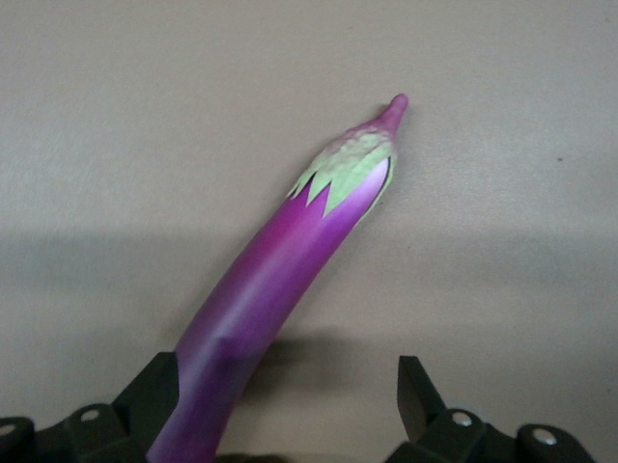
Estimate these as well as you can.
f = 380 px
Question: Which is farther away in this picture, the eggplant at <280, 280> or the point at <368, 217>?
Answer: point at <368, 217>

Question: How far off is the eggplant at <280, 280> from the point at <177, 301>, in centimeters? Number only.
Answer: 7.1

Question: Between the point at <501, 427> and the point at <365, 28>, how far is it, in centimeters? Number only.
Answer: 23.8

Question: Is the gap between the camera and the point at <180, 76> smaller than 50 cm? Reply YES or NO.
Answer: YES

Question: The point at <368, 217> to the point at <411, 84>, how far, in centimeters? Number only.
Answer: 7.7

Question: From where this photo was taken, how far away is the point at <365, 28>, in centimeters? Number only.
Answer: 20.1

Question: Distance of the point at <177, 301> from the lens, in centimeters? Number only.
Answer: 20.5

